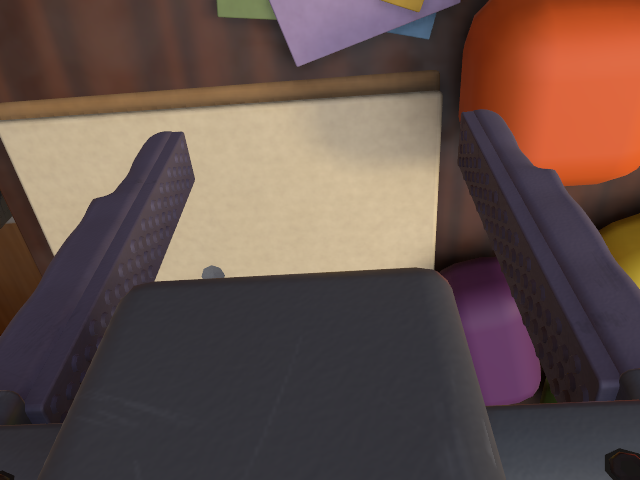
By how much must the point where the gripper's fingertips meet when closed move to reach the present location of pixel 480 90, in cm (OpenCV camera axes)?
(7.3, -4.0, 8.5)

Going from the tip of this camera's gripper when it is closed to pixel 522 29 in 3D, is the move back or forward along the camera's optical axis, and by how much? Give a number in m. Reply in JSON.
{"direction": "forward", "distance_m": 0.063}

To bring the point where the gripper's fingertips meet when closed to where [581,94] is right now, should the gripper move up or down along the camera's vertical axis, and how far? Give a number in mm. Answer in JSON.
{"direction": "up", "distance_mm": 33}

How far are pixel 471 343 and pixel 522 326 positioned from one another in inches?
1.29

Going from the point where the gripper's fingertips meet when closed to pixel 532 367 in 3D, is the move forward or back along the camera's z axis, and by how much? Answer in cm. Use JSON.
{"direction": "forward", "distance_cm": 20.0}

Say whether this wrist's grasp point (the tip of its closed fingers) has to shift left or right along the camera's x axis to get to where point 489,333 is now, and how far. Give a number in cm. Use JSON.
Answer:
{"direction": "right", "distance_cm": 10.4}

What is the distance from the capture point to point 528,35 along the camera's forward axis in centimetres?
22.8

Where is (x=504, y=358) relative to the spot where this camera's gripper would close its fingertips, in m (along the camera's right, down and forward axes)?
(0.118, 0.104, 0.187)

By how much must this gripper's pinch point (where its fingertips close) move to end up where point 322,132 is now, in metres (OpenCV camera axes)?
(0.001, -0.034, 0.152)

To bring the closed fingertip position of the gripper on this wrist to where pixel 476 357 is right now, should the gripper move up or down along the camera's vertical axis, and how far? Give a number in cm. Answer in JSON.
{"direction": "down", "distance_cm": 10.4}

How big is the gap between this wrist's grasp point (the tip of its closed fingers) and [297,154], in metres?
0.16

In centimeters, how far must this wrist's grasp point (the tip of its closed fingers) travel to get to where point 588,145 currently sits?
14.3

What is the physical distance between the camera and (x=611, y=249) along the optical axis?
33.2 cm

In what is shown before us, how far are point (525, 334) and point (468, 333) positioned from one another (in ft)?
0.12

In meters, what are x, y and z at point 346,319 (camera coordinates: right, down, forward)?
(0.002, 0.007, 0.046)

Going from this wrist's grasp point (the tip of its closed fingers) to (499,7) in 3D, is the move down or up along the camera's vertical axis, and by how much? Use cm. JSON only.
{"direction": "up", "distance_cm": 7.7}

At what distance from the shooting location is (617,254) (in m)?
0.33

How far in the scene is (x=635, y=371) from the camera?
7.7 cm

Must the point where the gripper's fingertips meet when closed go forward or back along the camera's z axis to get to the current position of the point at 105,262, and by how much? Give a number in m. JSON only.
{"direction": "back", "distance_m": 0.055}

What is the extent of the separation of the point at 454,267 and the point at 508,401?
0.10 metres
